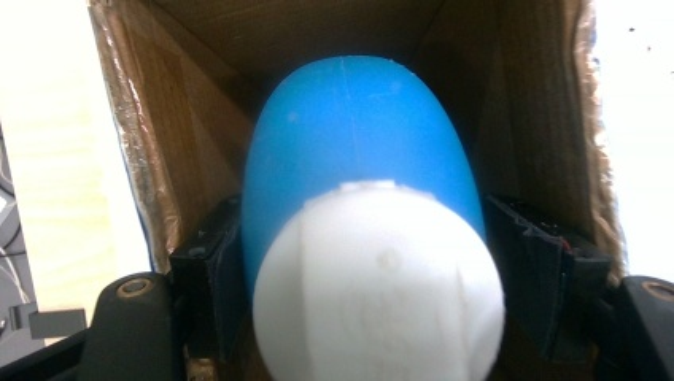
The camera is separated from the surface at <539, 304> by 71 mm.
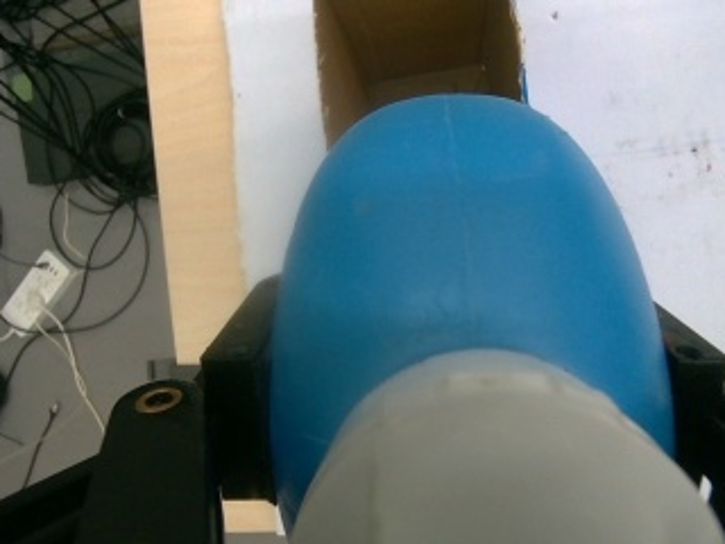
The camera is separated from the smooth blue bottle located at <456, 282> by 70 mm.
